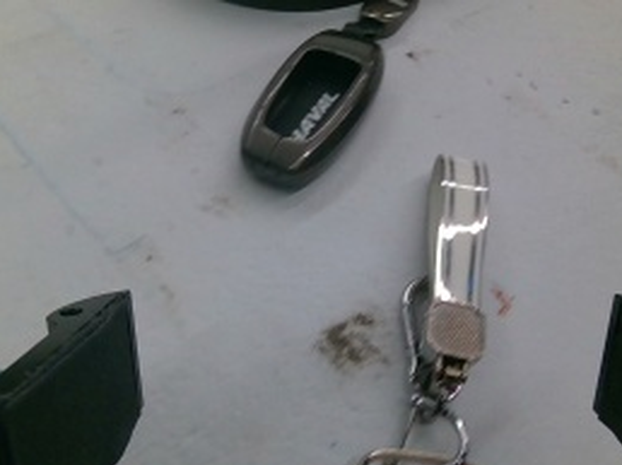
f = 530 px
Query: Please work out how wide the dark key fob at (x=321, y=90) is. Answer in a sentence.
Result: From the image, the width of the dark key fob at (x=321, y=90) is estimated at 1.5 in.
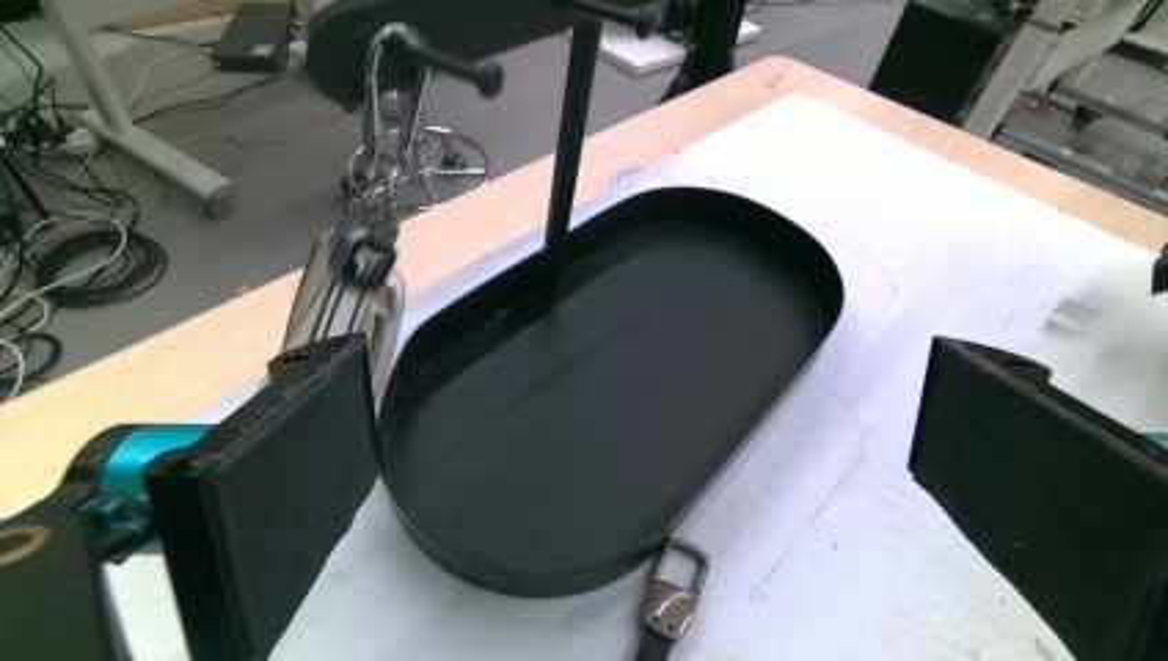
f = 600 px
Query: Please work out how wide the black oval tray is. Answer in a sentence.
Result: From the image, the width of the black oval tray is estimated at 6.1 in.
